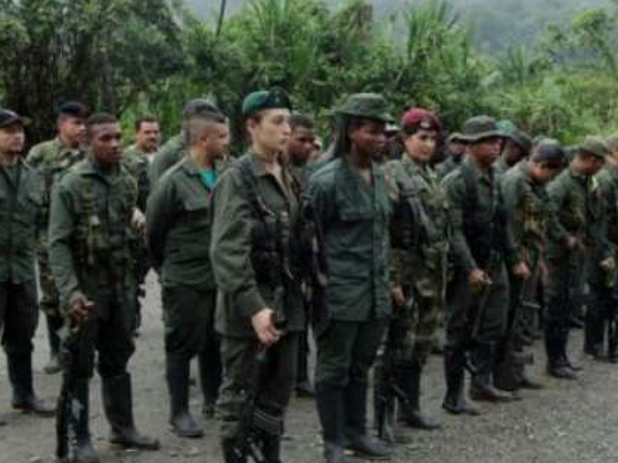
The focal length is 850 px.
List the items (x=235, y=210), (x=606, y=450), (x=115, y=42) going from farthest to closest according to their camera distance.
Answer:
(x=115, y=42)
(x=606, y=450)
(x=235, y=210)

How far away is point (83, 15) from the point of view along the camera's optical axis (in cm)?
1266

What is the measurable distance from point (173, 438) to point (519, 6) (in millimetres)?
77203

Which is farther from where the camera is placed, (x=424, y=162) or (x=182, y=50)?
(x=182, y=50)

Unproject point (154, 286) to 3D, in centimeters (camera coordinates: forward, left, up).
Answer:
(1088, 190, -69)

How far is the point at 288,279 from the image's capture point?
13.5 ft

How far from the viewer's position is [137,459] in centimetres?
493

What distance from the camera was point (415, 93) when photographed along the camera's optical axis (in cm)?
1559

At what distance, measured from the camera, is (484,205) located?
550cm

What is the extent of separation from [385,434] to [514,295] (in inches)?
61.8

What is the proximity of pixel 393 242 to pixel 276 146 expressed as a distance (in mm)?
1251

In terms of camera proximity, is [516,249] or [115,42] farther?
[115,42]

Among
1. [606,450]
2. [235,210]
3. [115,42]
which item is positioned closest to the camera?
[235,210]

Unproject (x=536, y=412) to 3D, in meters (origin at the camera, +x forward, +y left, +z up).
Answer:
(5.73, -1.56, -1.24)

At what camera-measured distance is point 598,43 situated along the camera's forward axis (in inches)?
1057

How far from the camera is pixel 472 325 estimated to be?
563 cm

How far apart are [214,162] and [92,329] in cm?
123

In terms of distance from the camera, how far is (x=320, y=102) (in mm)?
15301

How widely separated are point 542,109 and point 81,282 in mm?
16095

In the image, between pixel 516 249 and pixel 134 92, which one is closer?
pixel 516 249

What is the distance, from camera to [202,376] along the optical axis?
18.6 ft

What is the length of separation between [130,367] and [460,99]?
10.5 metres

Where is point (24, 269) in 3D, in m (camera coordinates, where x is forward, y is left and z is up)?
(5.61, 1.77, -0.24)
